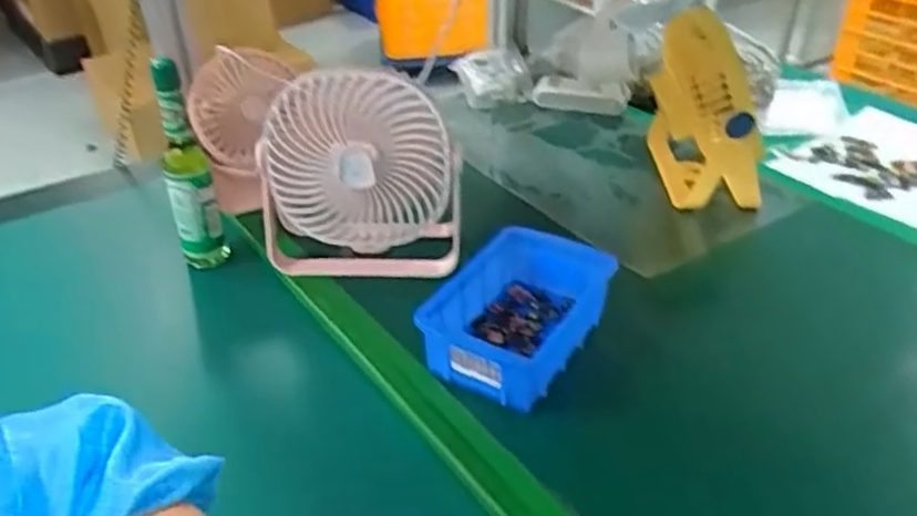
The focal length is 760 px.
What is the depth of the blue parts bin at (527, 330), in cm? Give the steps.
Endpoints: (565, 237), (459, 385)
True size ≈ 13.6 cm
Size in the image = √((565 − 459)² + (385 − 237)²) = 182 px
Distance = focal length × true size ÷ size in the image = 760 × 13.6 ÷ 182 = 56.8 cm
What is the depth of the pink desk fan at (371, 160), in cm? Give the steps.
Endpoints: (357, 68), (357, 277)
True size ≈ 17.4 cm
Size in the image = 277 − 68 = 209 px
Distance = focal length × true size ÷ size in the image = 760 × 17.4 ÷ 209 = 63.3 cm
